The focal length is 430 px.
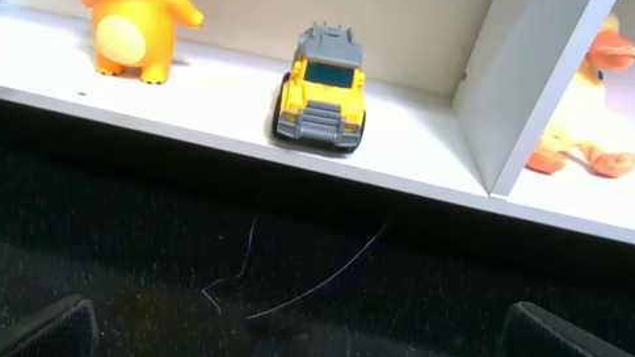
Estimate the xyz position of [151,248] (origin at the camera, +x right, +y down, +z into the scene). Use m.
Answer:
(-0.131, 0.056, 0.323)

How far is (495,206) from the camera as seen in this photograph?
301 millimetres

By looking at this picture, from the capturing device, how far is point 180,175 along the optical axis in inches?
16.35

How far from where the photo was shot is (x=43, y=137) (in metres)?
0.420

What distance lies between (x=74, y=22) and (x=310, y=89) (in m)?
0.328

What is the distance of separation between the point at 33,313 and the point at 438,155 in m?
0.304

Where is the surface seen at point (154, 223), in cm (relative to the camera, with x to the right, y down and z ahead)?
(-13.9, 3.9, 34.9)

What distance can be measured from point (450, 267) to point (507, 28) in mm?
198

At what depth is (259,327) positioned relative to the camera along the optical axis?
282mm

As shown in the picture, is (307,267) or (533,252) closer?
(307,267)

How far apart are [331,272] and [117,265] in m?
0.166

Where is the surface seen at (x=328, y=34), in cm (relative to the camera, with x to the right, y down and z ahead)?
(0.7, -10.1, 30.7)

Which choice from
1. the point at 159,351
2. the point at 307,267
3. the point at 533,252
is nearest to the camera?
the point at 159,351

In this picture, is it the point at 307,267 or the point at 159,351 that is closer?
the point at 159,351

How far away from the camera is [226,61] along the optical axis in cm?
42.6

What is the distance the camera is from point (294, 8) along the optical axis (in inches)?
16.99

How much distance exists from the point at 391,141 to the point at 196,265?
180 mm

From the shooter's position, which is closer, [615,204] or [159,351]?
[159,351]

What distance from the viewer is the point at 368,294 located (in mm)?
335

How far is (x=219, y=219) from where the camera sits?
37.1 centimetres

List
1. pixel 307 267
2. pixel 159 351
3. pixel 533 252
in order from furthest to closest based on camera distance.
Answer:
pixel 533 252 → pixel 307 267 → pixel 159 351

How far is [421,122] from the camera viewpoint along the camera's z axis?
384 mm

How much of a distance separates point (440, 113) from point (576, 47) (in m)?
0.164
